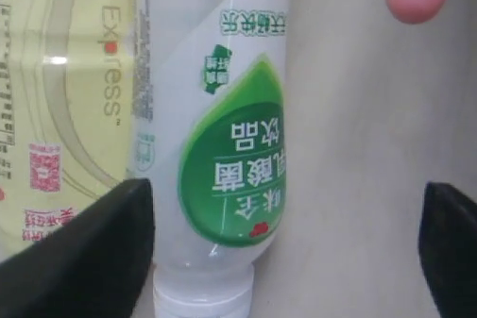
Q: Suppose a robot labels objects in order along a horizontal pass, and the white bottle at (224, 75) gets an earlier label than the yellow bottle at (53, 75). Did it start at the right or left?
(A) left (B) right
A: (B) right
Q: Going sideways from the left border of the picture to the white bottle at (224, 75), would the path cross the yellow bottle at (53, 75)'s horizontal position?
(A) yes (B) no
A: (A) yes
